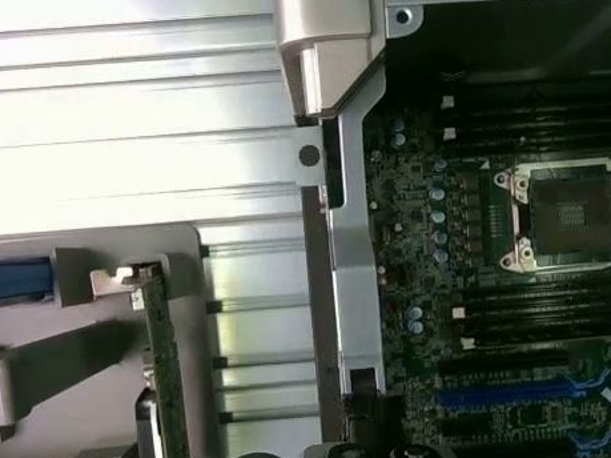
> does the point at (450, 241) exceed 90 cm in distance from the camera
Nope
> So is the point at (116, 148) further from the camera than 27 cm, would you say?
Yep
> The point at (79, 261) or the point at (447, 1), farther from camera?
The point at (79, 261)
